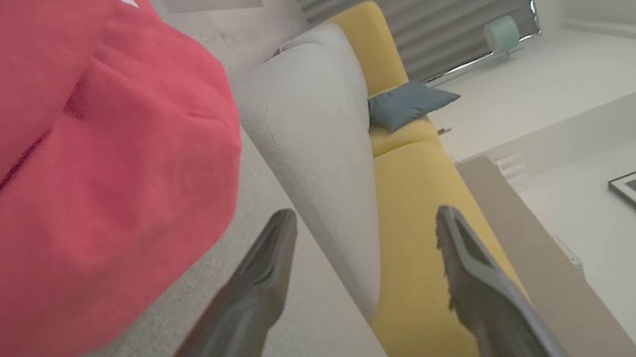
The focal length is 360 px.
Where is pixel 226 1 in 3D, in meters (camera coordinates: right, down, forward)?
(-0.402, -0.785, 1.662)

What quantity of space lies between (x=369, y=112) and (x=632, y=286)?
1473 millimetres

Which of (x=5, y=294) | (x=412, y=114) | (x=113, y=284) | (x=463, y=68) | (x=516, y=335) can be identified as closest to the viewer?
(x=516, y=335)

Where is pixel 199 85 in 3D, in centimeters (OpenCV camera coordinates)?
(-5.7, -4.6, 18.5)

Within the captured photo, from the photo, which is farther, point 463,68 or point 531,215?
point 463,68

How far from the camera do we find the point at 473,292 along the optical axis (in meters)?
0.073

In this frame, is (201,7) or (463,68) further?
(463,68)

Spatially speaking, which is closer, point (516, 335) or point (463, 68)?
point (516, 335)

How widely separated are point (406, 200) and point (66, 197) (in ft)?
4.037

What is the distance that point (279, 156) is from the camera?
64.8cm

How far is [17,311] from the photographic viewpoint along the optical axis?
108mm

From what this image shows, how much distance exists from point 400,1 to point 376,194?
108.79 inches

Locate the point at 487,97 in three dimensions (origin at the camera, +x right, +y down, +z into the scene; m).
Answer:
(1.270, -0.615, 2.579)

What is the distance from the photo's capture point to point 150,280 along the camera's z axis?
0.156m

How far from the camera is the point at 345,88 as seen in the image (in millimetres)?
1452

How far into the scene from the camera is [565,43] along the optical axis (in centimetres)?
281.3

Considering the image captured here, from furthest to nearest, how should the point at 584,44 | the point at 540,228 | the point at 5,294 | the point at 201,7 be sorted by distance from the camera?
the point at 584,44 > the point at 201,7 > the point at 540,228 > the point at 5,294

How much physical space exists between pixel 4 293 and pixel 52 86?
6.1cm

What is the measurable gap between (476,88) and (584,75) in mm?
837

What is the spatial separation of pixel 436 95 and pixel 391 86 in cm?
90.1

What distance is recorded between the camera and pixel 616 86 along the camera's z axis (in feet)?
5.989

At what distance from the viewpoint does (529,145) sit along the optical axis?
1873 millimetres

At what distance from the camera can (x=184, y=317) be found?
24.3 centimetres
